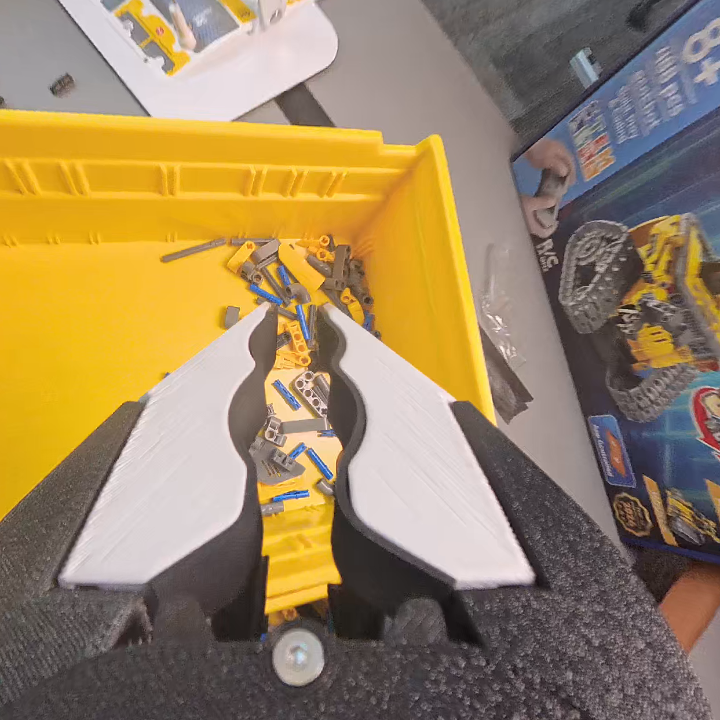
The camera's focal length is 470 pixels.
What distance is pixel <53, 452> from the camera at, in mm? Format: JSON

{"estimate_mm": 246}

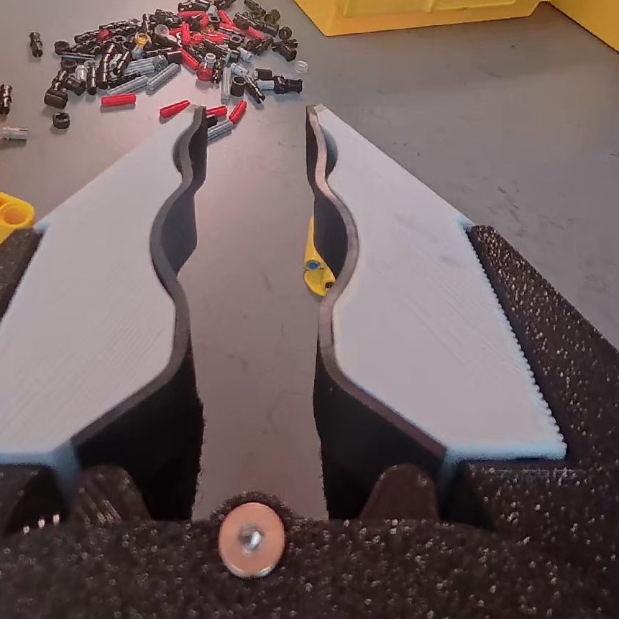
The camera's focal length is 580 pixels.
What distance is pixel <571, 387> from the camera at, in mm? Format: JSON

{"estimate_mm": 77}

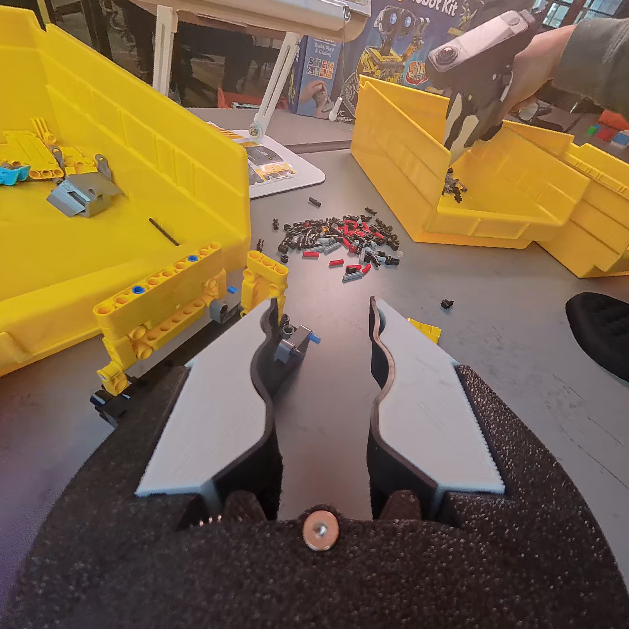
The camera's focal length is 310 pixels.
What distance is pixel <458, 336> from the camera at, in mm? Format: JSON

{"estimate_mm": 277}

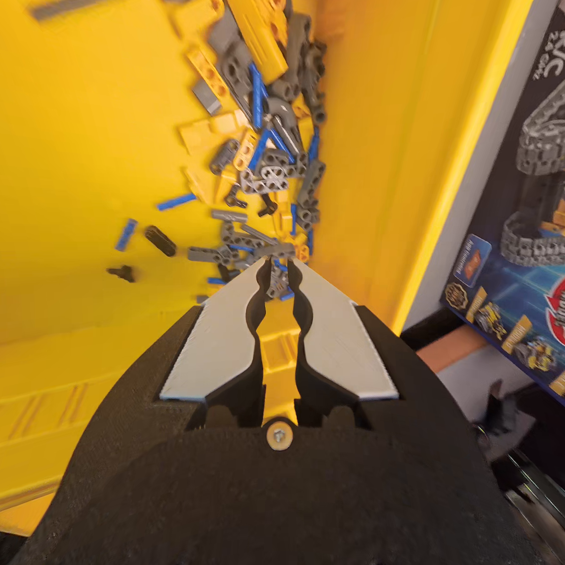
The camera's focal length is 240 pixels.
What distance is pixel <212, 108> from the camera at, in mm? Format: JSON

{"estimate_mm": 126}

